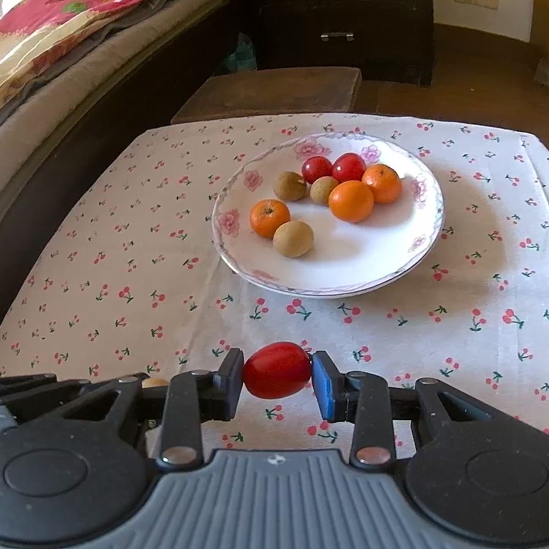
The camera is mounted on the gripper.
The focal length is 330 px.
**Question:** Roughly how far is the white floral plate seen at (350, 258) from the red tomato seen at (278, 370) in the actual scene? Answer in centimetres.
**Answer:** That's roughly 14.0 cm.

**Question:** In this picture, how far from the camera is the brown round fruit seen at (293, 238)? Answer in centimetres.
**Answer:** 24.3 cm or so.

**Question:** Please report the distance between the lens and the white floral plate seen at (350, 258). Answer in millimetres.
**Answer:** 247 mm.

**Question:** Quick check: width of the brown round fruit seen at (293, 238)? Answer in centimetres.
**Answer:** Something like 3.0 cm.

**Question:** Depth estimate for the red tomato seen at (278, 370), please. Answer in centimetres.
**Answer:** Roughly 13.0 cm from the viewpoint.

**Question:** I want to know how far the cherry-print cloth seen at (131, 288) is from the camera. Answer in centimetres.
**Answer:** Roughly 28.5 cm from the viewpoint.

